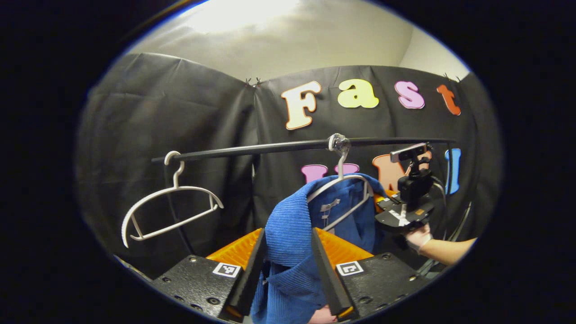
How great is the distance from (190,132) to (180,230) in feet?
1.55

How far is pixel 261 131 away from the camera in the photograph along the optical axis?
851 mm

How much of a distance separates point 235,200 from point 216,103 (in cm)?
61.6

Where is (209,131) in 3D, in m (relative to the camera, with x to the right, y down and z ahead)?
(-0.383, -0.179, 0.605)

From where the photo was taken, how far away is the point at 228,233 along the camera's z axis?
0.66m

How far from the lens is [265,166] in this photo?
85.7 cm

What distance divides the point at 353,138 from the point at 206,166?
61.0cm

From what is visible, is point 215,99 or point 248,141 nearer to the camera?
point 215,99

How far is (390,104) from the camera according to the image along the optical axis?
0.54 meters

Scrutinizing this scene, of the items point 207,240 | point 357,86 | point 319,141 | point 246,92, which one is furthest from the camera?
point 246,92

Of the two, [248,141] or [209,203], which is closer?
[209,203]

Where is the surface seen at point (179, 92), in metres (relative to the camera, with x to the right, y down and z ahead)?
(-0.497, -0.375, 0.433)

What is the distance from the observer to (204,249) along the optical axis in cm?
48.1

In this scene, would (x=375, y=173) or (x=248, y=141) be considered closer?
(x=375, y=173)

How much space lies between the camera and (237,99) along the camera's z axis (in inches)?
30.45

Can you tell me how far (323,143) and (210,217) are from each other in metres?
0.63

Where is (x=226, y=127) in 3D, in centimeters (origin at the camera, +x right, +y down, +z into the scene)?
(-33.4, -22.6, 69.7)

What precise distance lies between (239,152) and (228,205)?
582 mm

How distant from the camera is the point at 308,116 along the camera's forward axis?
721 mm

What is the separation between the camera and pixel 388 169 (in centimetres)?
53.7

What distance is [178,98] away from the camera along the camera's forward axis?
437 mm

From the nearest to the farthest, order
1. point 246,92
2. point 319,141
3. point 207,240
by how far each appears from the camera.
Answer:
point 319,141 < point 207,240 < point 246,92

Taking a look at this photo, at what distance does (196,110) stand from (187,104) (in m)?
0.06
